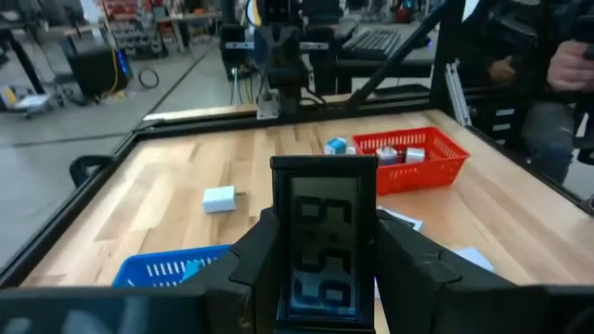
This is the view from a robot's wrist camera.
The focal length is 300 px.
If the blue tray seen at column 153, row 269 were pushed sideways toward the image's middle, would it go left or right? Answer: Right.
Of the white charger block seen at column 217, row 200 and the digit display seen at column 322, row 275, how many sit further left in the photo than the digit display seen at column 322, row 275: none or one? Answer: One.
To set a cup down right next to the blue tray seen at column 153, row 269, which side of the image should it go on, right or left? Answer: Left.
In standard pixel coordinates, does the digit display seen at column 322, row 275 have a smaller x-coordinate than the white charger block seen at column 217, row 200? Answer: No.
